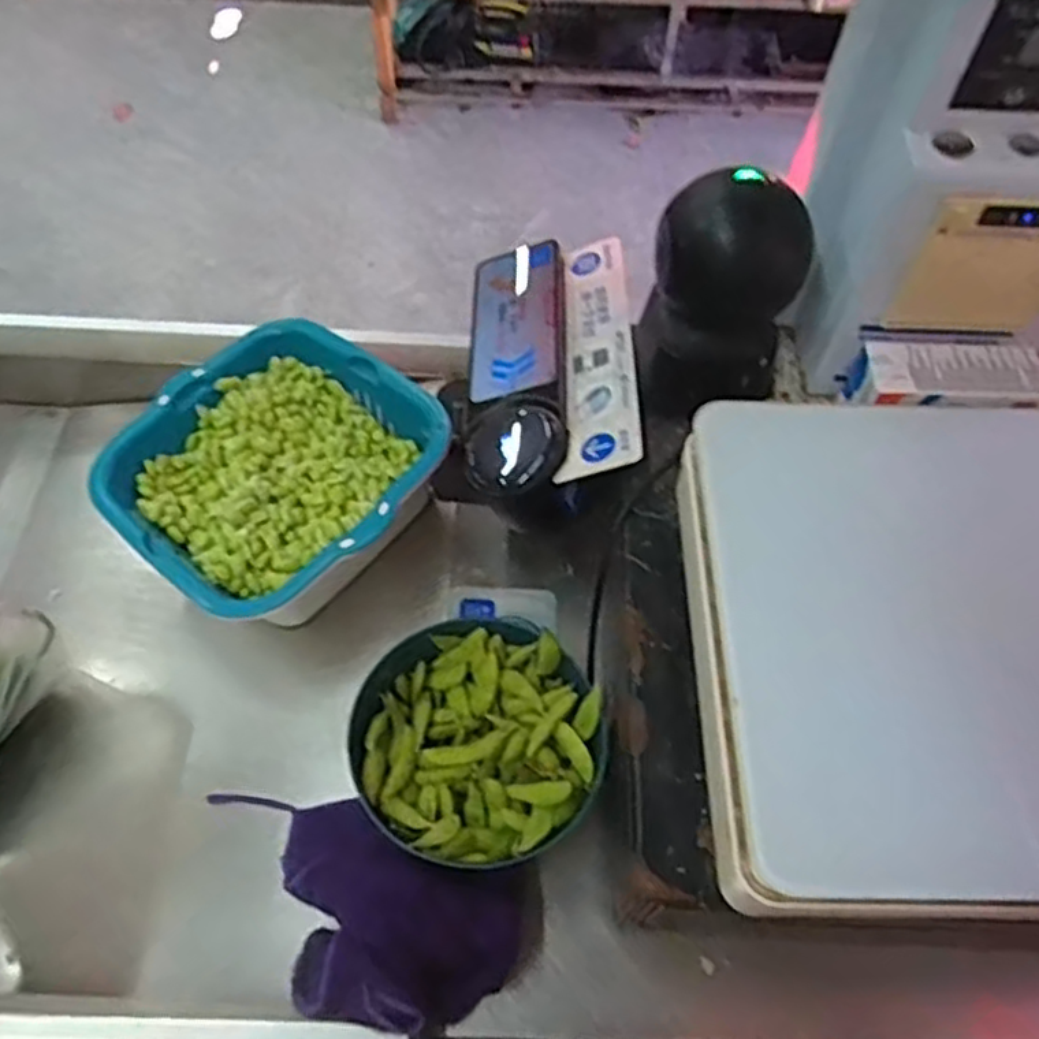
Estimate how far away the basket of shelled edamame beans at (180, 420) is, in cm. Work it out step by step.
Opposite edges: (163, 578), (382, 360)
Physical span ~ 23.6 cm
Span in pixels = sqrt((382 - 163)**2 + (578 - 360)**2) = 309 px
Focal length ~ 870 px
Depth = focal length * physical span / span in pixels = 870 * 23.6 / 309 = 66.4 cm
